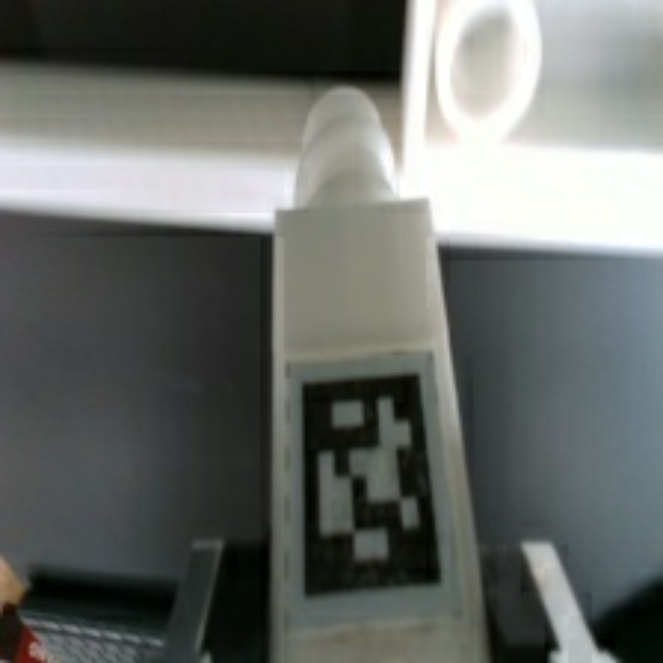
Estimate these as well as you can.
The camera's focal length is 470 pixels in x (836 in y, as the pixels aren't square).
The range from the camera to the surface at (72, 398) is 0.313 m.
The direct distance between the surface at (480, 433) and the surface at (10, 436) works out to 0.333 m.
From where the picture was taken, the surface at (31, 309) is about 0.274 m away.
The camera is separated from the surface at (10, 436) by 0.341 m.
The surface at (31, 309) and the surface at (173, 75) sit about 0.144 m from each other.
